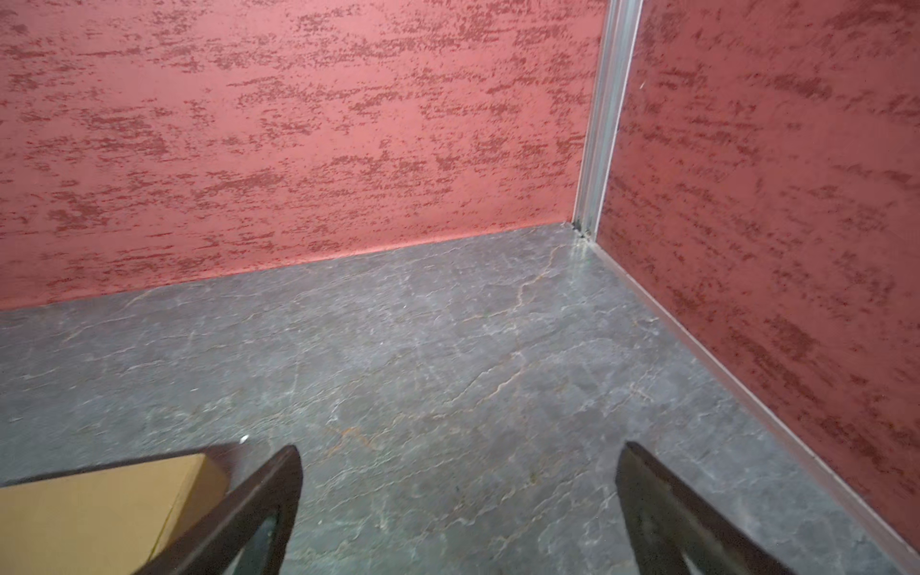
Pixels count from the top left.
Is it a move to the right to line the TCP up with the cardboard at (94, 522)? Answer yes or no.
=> No
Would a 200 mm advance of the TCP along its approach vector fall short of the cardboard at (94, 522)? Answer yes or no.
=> No
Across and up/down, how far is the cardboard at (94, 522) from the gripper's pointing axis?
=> 243 mm to the left, then 149 mm down
